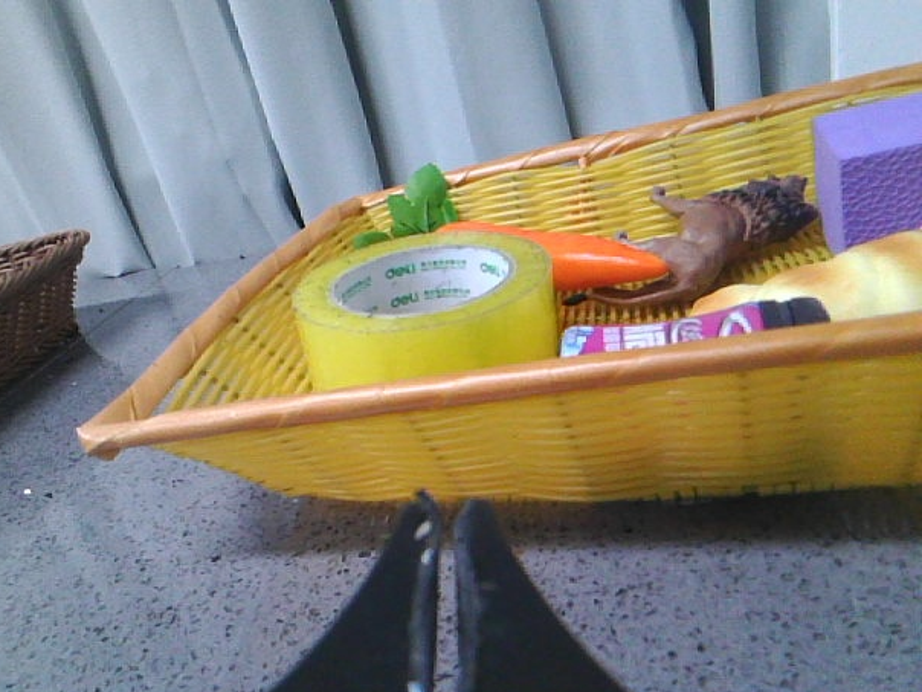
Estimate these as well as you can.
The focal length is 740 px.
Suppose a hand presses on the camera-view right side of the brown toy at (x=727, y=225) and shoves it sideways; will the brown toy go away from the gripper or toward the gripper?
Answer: toward the gripper
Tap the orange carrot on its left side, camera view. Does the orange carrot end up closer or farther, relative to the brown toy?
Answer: closer
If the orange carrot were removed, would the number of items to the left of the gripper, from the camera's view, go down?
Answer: no
